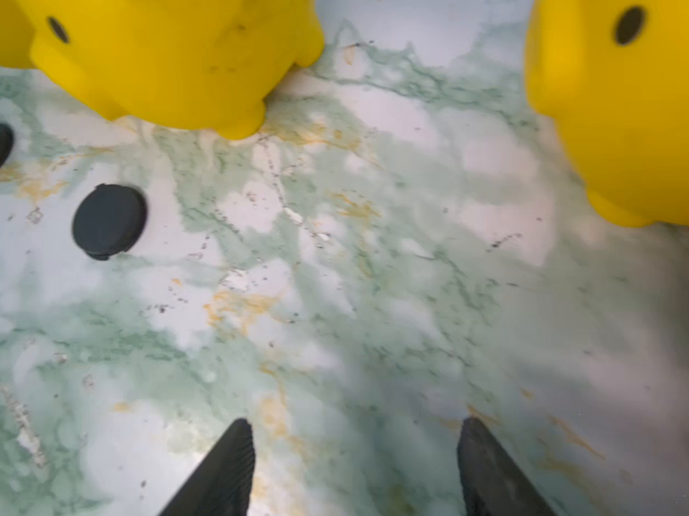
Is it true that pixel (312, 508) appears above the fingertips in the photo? no
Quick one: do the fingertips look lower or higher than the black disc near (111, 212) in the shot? lower
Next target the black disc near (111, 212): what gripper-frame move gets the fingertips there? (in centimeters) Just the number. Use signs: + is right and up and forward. [-11.4, 1.6, 9.8]
